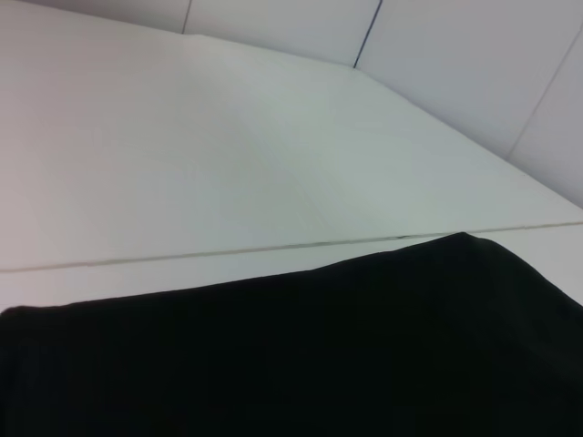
Can you measure point column 289, row 297 to point column 487, row 302? Report lengths in mm.
196
Okay, how far behind point column 487, row 302 does point column 486, row 120 sit? Report lengths in mm.
523
How far apart, point to point, are point column 147, row 191 and point column 435, row 143? Report lengths in mm.
582
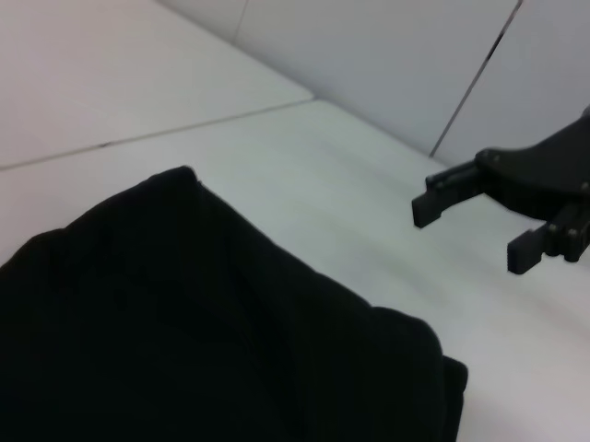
Can you measure point column 141, row 313 to point column 101, row 386? Report lengths in mm.
60
Okay, how far behind point column 141, row 313 does point column 350, row 226 sit? Report lengths in mm.
221
How far apart, point to point, are point column 125, row 295 and point column 552, row 341? Report lengths in mm.
391
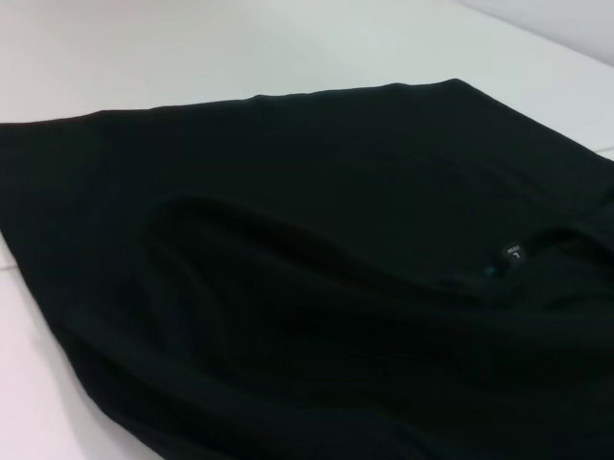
Can you measure point column 511, row 419 to point column 581, row 201? Report lengths in mm.
267
Okay, how far behind point column 581, row 201 does point column 166, row 24 sit? Report lengths in mm.
215
How far apart, point to point, are point column 33, row 185 and point column 85, row 154? Report lengths in mm.
50
